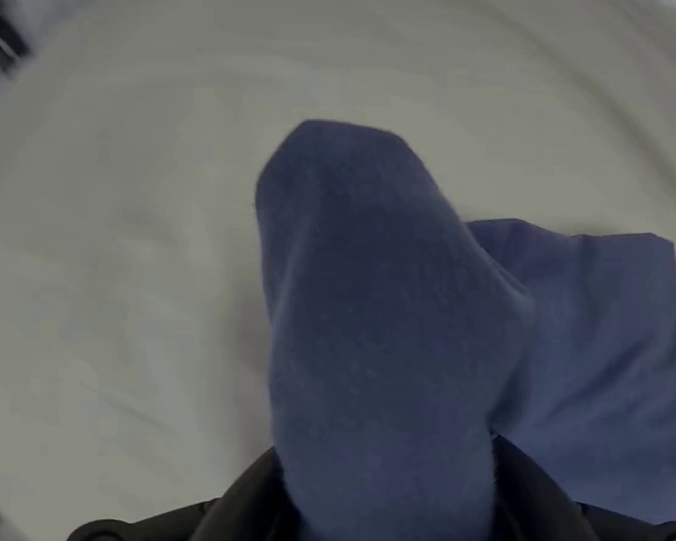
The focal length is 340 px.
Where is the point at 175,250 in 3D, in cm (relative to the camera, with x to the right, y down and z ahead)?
(-8.9, -1.0, 17.7)

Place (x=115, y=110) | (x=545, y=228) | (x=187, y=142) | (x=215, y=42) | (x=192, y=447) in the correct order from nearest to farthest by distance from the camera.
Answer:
1. (x=192, y=447)
2. (x=545, y=228)
3. (x=187, y=142)
4. (x=115, y=110)
5. (x=215, y=42)

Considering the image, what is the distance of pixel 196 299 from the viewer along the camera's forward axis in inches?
6.52

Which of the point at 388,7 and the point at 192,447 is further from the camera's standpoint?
the point at 388,7

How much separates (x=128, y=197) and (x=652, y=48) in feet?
1.96

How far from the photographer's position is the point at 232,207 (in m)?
0.18

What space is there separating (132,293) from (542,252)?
0.726 feet

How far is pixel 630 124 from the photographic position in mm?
193

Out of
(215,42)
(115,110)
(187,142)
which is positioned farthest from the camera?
(215,42)

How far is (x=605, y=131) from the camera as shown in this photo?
0.624 ft

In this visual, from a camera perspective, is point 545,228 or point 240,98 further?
point 240,98

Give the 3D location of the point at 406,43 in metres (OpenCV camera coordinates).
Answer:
(0.049, -0.180, 0.232)

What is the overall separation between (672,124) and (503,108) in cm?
19.6

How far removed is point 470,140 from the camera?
191mm

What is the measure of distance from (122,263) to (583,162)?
29.3 centimetres

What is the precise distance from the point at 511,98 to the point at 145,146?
0.26 metres

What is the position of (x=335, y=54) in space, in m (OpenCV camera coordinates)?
(-0.007, -0.164, 0.231)

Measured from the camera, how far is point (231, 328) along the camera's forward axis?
0.16m

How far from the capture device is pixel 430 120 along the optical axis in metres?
0.20

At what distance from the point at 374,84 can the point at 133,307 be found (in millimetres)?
204

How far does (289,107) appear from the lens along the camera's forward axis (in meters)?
0.21

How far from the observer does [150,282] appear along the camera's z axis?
17.1 cm

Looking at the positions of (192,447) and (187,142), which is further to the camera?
(187,142)
